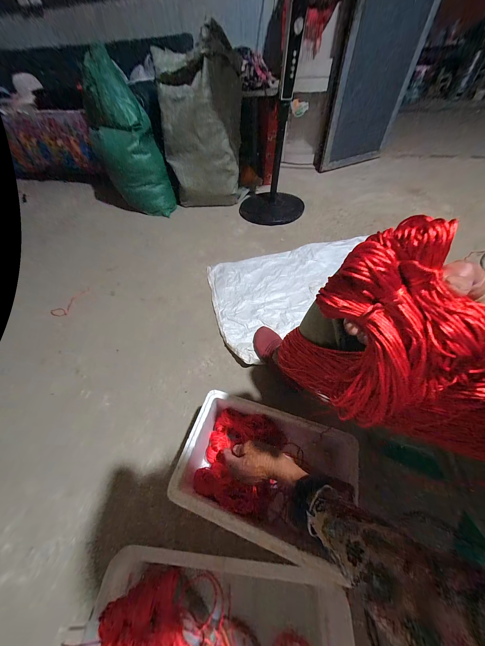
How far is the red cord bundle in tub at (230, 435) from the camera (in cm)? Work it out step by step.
Opposite edges: (257, 414), (229, 512)
Actual size ~ 23.8 cm
Apparent size = sqrt((257 - 229)**2 + (512 - 414)**2) = 102 px
Focal length ~ 210 px
Distance = focal length * actual size / apparent size = 210 * 23.8 / 102 = 49.0 cm
